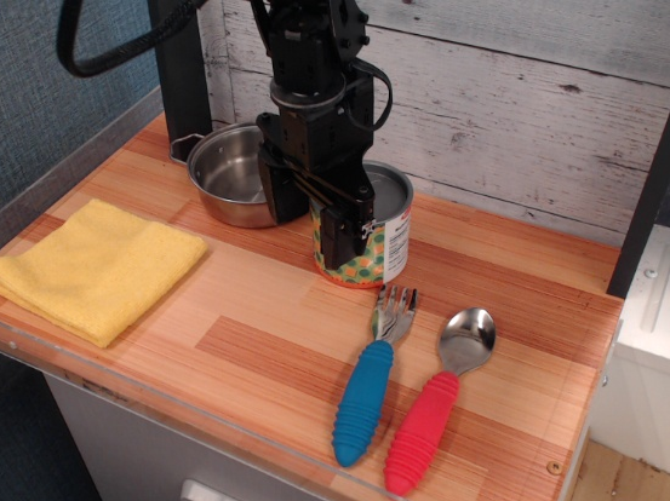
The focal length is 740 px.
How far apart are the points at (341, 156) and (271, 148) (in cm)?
5.3
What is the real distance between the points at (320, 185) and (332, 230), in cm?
3.2
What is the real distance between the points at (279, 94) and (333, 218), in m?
0.071
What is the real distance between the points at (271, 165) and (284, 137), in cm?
3.3
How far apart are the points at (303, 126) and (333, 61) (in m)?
0.037
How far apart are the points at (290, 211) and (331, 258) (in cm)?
6.1
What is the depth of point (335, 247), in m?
0.415
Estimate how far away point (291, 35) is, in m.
0.353
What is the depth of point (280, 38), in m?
0.357
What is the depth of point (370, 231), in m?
0.405
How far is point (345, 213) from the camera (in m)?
0.398
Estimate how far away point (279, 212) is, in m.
0.466
